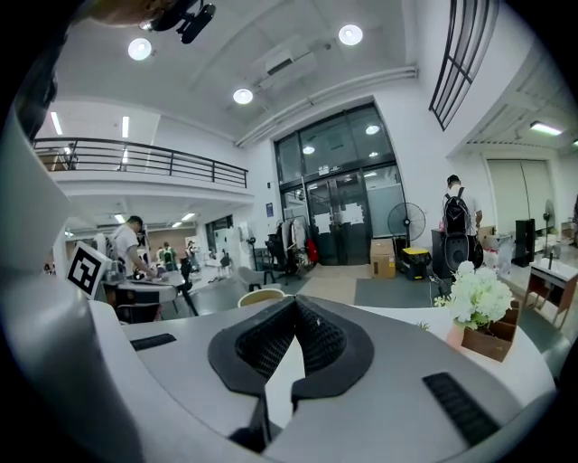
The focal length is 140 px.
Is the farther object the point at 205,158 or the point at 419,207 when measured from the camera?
the point at 205,158

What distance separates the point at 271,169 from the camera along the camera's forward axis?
4240mm

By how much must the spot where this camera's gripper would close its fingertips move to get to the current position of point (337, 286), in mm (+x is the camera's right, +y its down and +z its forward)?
(778, 998, 2319)

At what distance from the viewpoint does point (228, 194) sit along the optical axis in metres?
3.84

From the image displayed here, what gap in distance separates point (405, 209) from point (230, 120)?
6.28m

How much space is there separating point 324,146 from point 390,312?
4.31m

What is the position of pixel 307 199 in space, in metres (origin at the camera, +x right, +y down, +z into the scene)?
(0.325, -0.927, 3.968)

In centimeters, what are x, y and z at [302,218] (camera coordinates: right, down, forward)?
(18.1, -34.4, 379.1)

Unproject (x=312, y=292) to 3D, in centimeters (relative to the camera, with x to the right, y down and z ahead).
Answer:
(27.8, 111.2, 232.4)

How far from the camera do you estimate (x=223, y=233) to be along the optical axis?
5.20 metres

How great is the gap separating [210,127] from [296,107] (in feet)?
9.26

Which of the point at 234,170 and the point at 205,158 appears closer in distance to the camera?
the point at 205,158

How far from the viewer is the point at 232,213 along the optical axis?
531.6 cm

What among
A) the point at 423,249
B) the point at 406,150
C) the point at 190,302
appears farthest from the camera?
the point at 406,150

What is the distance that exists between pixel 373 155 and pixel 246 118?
4606mm

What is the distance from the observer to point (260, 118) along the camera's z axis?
401.4 cm

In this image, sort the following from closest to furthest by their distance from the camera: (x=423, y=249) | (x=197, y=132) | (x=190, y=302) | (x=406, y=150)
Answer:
(x=190, y=302) → (x=423, y=249) → (x=406, y=150) → (x=197, y=132)

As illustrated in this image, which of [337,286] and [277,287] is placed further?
[337,286]

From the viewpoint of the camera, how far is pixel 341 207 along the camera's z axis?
3494 mm

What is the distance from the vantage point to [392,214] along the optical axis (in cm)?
285.7

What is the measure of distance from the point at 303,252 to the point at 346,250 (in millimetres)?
1138

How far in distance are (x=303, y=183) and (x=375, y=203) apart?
81.47 inches

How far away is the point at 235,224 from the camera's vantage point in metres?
5.27

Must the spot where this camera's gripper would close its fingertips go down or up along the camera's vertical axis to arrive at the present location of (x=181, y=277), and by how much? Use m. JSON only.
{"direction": "down", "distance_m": 0.584}

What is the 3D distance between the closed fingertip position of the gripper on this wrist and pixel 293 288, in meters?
2.71

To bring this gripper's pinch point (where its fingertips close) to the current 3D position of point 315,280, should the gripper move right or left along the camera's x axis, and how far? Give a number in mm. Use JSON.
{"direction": "right", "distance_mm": 420}

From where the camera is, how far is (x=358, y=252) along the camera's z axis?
3356mm
